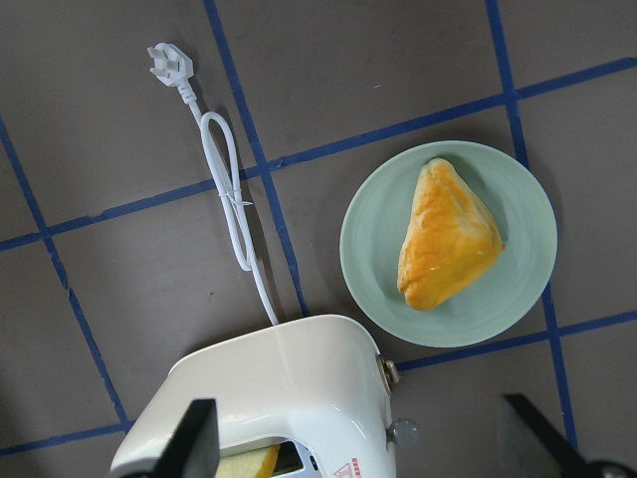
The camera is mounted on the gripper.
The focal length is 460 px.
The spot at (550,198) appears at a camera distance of 0.434 m.
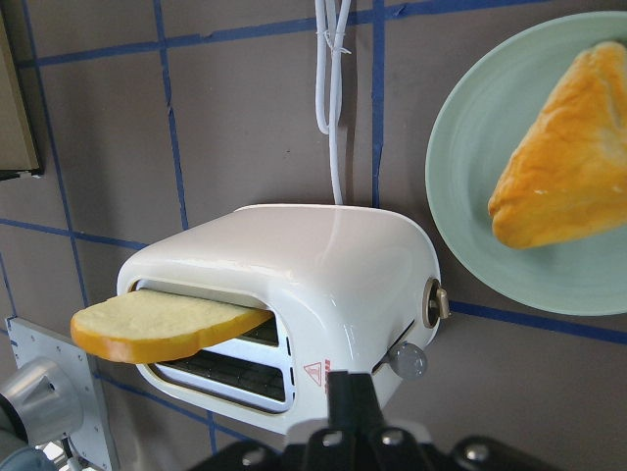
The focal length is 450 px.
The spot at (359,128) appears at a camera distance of 0.392 m.
